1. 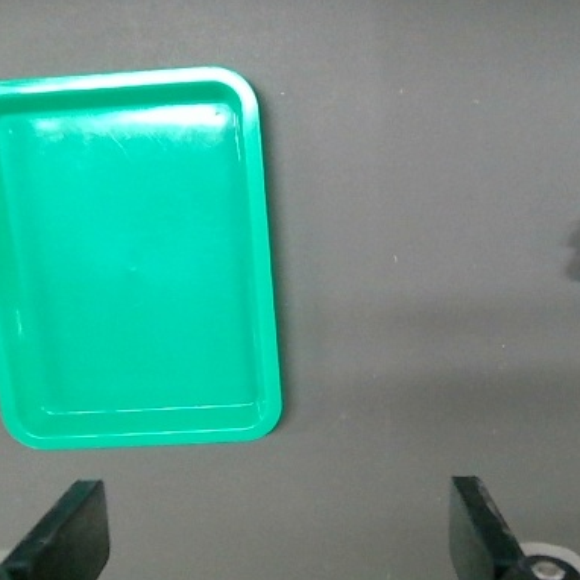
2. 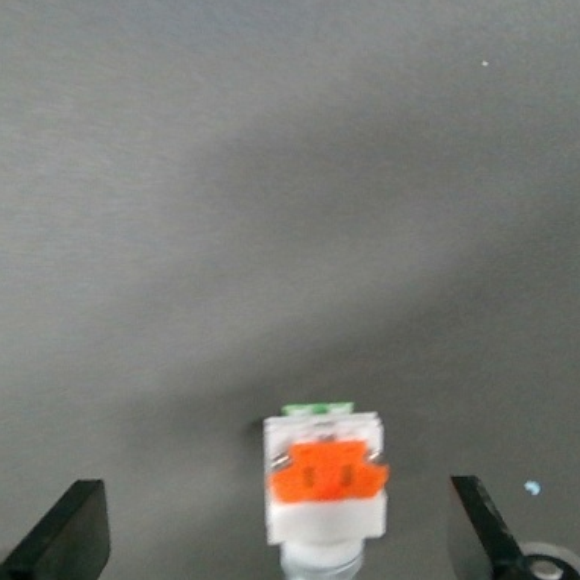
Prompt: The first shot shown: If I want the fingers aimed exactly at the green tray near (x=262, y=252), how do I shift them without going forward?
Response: Left by 3.8 cm; up by 6.8 cm.

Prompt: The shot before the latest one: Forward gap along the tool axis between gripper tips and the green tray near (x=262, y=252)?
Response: Around 35.2 cm.

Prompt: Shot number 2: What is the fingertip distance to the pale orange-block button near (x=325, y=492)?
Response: Around 2.1 cm.

